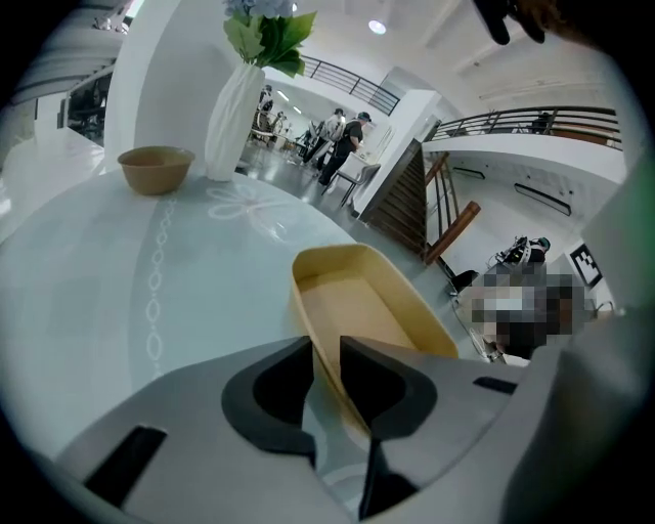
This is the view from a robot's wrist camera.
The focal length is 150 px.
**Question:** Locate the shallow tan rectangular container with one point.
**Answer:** (x=368, y=307)

